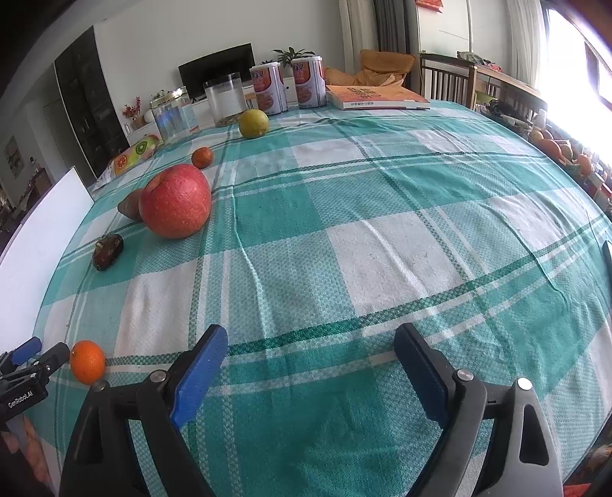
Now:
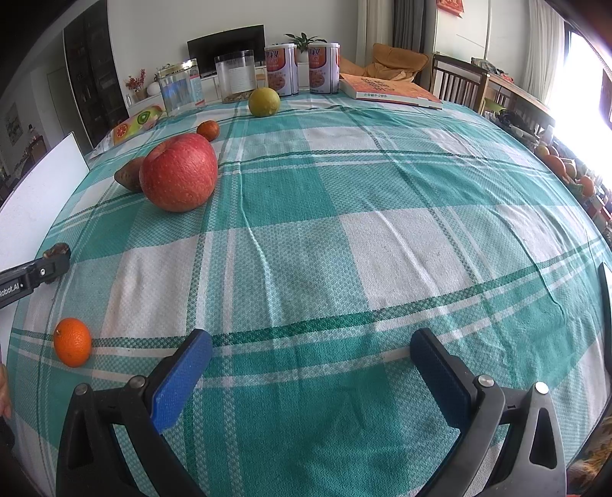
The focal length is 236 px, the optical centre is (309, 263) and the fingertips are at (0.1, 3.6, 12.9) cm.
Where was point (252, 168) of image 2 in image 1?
[244, 191]
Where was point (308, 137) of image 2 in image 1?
[296, 155]
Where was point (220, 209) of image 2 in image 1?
[216, 233]
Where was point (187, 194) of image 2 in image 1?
[184, 221]
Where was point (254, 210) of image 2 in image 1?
[246, 231]
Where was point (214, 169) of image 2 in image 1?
[206, 196]
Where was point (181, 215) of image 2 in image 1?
[180, 240]
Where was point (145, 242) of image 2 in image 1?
[150, 269]
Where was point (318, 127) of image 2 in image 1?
[306, 143]
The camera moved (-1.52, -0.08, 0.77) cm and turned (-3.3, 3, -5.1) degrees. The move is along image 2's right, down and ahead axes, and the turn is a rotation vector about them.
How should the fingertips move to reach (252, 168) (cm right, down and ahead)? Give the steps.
In image 1: (244, 191)
Lens distortion: small
With the camera's turn undone = (244, 191) rotated by (3.3, -3, 5.1) degrees = (237, 168)
Parallax in x = 237 - 252 = -15 px
Pixels from centre = 237 - 309 = -72 px
Depth = (focal length * move right - pixels from centre * move ahead) / parallax = (236 * (-1.52) - (-72) * 0.77) / (-15) = (-358.72 - (-55.44)) / (-15) = -303.28 / (-15) = 20.2 cm
Right of the camera ≈ -5.3 cm
Down from the camera ≈ -8.8 cm
Offset = (right, down, depth) - fingertips = (-5.3, -8.8, 20.2) - (0.1, 3.6, 12.9) = (-5.4, -12.4, 7.3) cm
Between the fingers? no
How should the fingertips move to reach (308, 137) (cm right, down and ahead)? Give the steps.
In image 1: (296, 155)
Lens distortion: too large to triangulate
Depth ≈ 24.7 cm
Right of the camera ≈ -0.1 cm
Down from the camera ≈ -14.6 cm
Offset = (right, down, depth) - fingertips = (-0.1, -14.6, 24.7) - (0.1, 3.6, 12.9) = (-0.2, -18.2, 11.8) cm
Between the fingers? no
